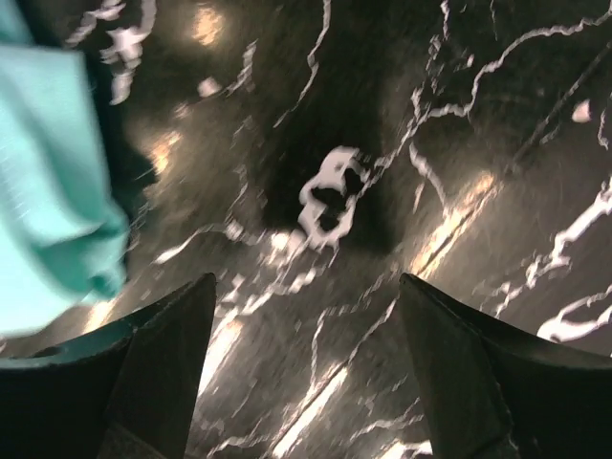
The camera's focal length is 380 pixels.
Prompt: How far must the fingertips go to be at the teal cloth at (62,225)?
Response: Estimated at 89 mm.

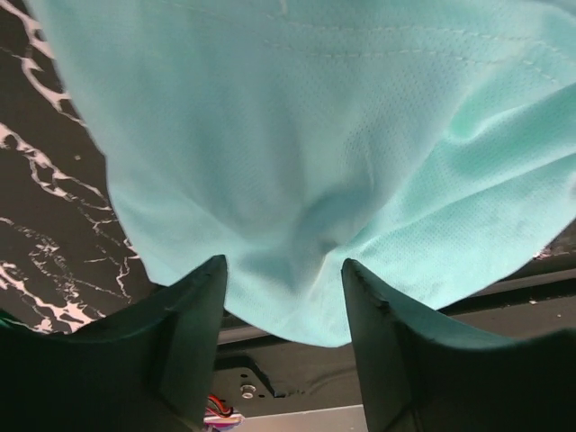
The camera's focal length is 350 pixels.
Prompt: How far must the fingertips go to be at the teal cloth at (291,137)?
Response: Estimated at 53 mm.

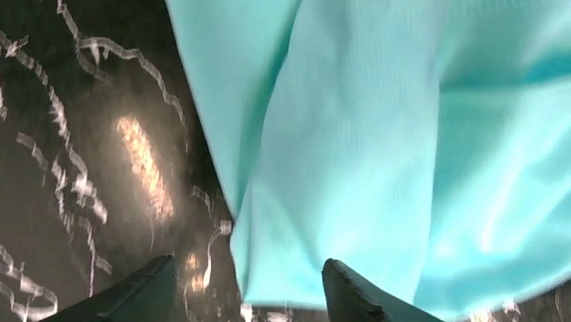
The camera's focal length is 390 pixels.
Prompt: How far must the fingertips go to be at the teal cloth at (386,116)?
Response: Estimated at 78 mm.

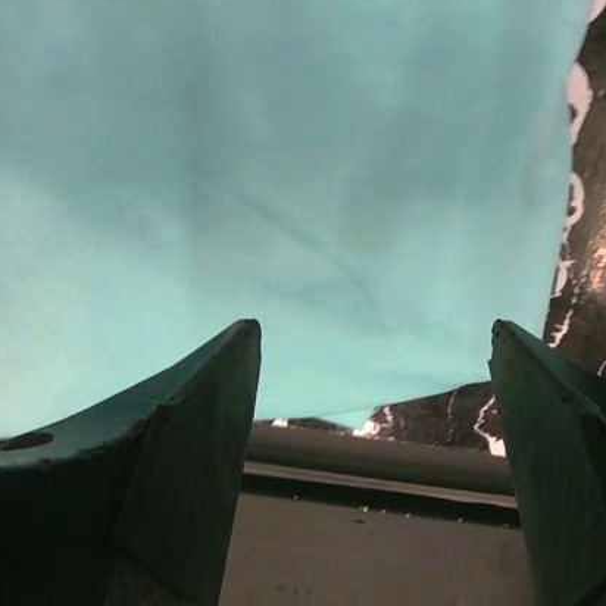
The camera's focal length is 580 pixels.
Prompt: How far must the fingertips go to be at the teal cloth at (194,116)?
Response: Estimated at 89 mm.

